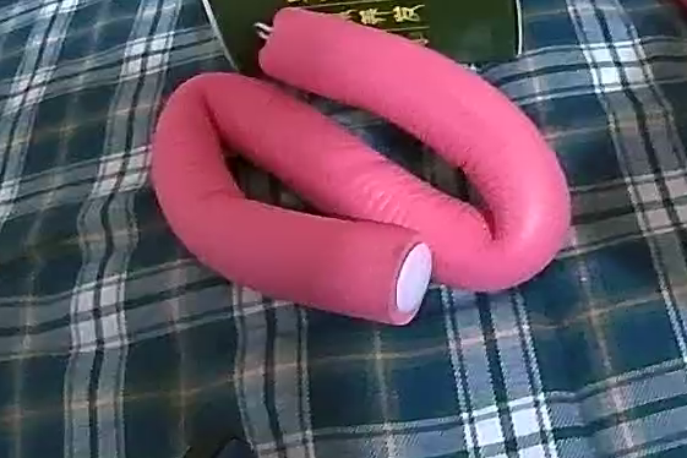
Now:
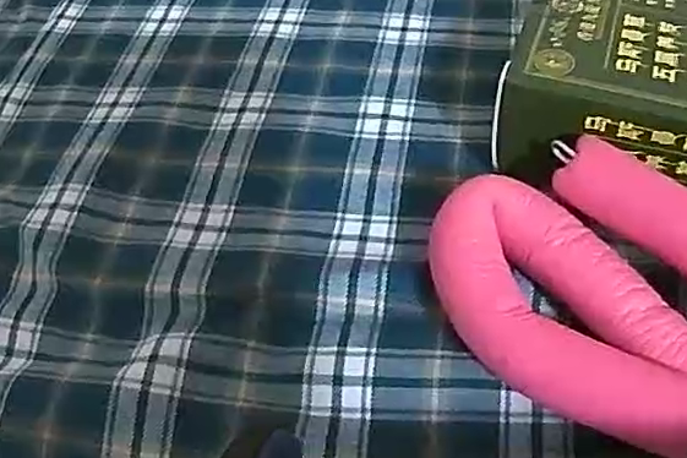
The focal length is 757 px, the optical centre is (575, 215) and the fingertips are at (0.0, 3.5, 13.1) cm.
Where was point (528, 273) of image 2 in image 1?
[249, 161]
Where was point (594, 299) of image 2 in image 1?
[303, 170]
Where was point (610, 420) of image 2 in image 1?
[315, 291]
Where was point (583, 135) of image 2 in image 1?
[283, 9]
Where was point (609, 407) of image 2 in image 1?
[313, 277]
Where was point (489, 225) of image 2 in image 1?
[200, 122]
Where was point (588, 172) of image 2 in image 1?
[281, 43]
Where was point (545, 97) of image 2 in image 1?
out of view
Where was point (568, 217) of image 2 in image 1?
[279, 94]
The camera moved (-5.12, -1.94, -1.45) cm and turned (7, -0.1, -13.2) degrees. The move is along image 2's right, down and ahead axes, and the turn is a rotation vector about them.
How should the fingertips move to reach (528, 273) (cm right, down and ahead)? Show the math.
Match in image 1: (249, 161)
Lens distortion: large, but it mostly cancels out here
With the camera's turn undone = (249, 161) rotated by (-7, 0.1, 13.2) degrees = (263, 180)
Shift in x = 263 - 528 = -265 px
Pixels from centre = 263 - 575 = -312 px
Depth = (focal length × move right - pixels from centre × move ahead) / shift = (757 × (-5.12) - (-312) × (-1.45)) / (-265) = (-3875.84 - 452.4) / (-265) = -4328.24 / (-265) = 16.3 cm
Right of the camera = (x - centre x) × depth / focal length = (528 - 575) × 16.3 / 757 = -1.0 cm
Down from the camera = (y - centre y) × depth / focal length = (273 - 215) × 16.3 / 757 = 1.2 cm
Offset = (right, down, depth) - fingertips = (-1.0, 1.2, 16.3) - (0.0, 3.5, 13.1) = (-1.0, -2.3, 3.2) cm
Is that point where the fingertips would close? no
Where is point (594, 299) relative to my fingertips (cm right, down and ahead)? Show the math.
Match in image 1: (303, 170)
Lens distortion: small
With the camera's turn undone = (303, 170) rotated by (-7, 0.1, 13.2) degrees = (313, 201)
Shift in x = 313 - 594 = -281 px
Pixels from centre = 313 - 575 = -262 px
Depth = (focal length × move right - pixels from centre × move ahead) / shift = (757 × (-5.12) - (-262) × (-1.45)) / (-281) = (-3875.84 - 379.9) / (-281) = -4255.74 / (-281) = 15.1 cm
Right of the camera = (x - centre x) × depth / focal length = (594 - 575) × 15.1 / 757 = 0.4 cm
Down from the camera = (y - centre y) × depth / focal length = (299 - 215) × 15.1 / 757 = 1.7 cm
Offset = (right, down, depth) - fingertips = (0.4, 1.7, 15.1) - (0.0, 3.5, 13.1) = (0.4, -1.8, 2.0) cm
Is that point where the fingertips would close? no
